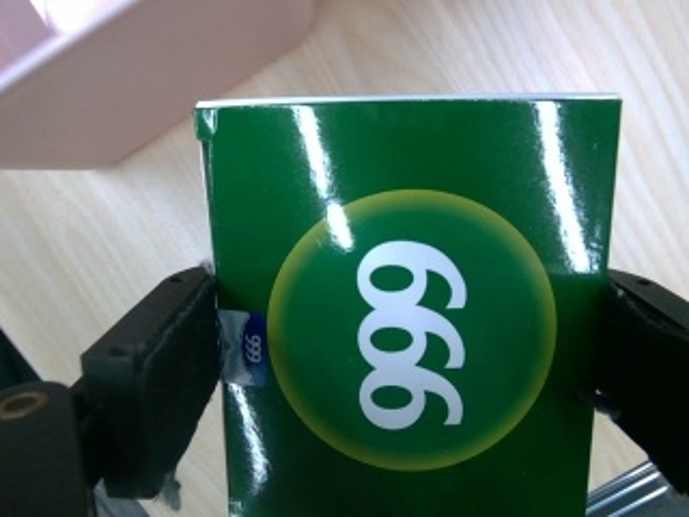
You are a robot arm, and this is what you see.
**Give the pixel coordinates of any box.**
x=410, y=313

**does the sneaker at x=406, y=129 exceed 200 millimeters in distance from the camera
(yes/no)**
No sneaker in view, so I can't say.

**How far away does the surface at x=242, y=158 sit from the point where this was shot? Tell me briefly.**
The surface at x=242, y=158 sits 85 millimeters from the camera.

